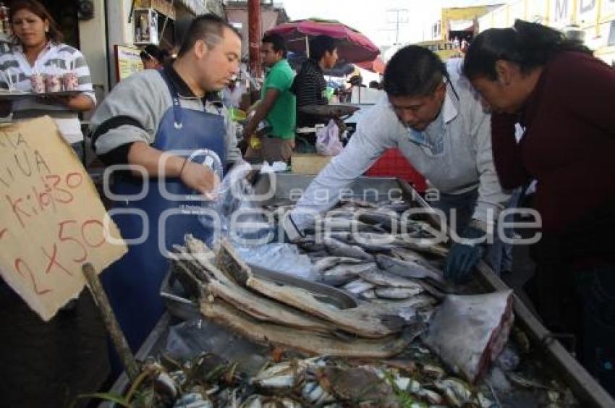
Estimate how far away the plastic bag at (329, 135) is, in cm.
532.2
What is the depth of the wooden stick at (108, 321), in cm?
161.6
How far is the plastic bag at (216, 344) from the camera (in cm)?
182.7
